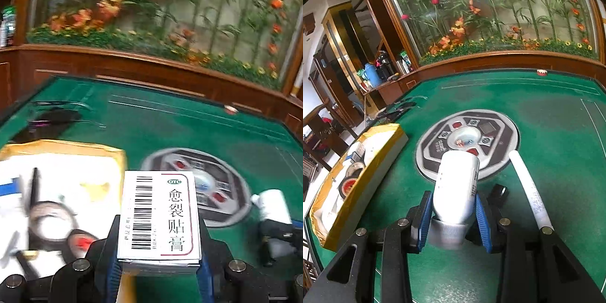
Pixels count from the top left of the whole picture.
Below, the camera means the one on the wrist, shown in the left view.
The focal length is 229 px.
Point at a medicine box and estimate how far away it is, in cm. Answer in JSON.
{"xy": [159, 216], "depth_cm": 9.6}
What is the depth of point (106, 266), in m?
0.08
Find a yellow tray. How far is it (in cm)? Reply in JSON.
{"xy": [119, 158], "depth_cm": 31.4}
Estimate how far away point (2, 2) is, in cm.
95.3
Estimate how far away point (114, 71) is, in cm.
124.5
